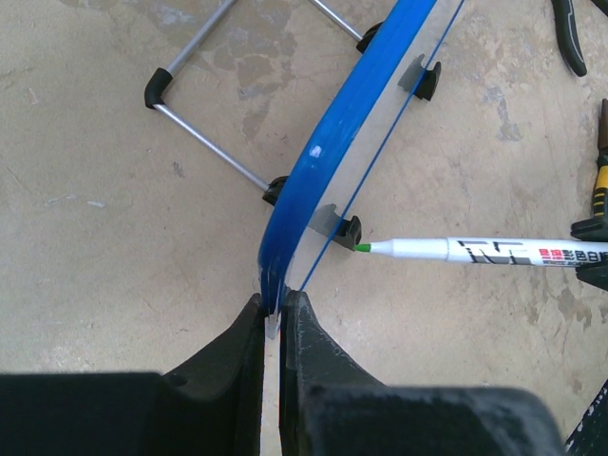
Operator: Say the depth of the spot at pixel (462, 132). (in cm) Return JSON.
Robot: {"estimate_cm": 35.8}
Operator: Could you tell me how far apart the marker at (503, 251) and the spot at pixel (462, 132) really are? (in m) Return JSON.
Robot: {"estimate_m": 0.234}
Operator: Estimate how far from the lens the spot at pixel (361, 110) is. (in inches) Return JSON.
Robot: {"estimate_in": 3.9}
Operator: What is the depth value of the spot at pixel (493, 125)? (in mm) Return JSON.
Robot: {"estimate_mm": 373}
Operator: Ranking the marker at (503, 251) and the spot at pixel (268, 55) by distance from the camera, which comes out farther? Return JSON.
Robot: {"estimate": "spot at pixel (268, 55)"}
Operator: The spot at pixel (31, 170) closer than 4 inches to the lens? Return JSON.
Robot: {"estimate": false}
